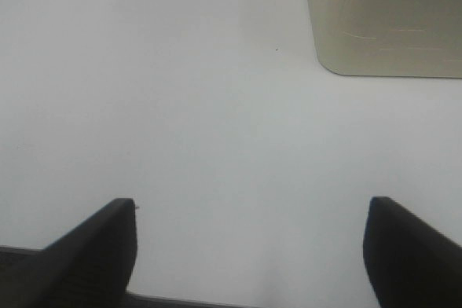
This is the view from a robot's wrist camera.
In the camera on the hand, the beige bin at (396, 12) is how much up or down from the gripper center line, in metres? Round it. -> 0.04 metres up
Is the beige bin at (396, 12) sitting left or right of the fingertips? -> right
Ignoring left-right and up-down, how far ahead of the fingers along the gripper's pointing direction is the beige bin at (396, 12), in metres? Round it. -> 0.27 metres
